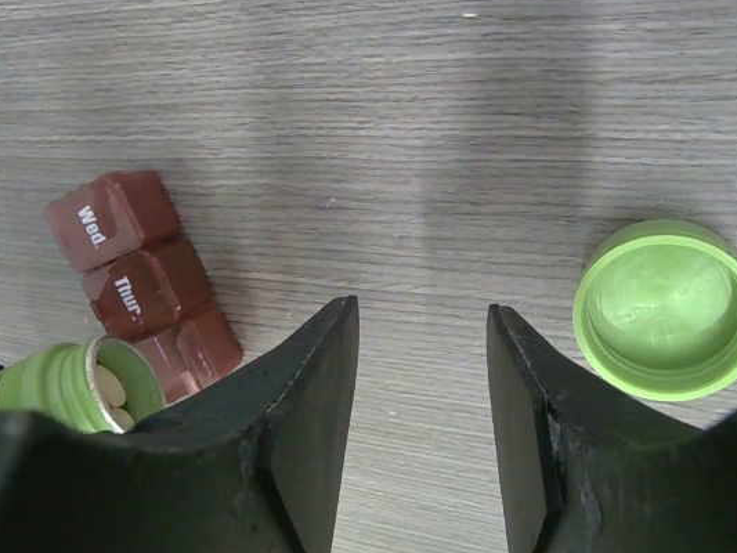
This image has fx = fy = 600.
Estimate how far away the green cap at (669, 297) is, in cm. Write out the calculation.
Real span ≈ 5.0 cm
Opposite edges: (669, 220), (669, 400)
Apparent span = 400 − 220 = 180 px
Depth = focal length × real span ÷ apparent span = 600 × 5.0 ÷ 180 = 16.7 cm
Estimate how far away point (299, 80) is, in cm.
19.6
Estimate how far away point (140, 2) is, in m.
0.207
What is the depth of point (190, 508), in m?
0.051
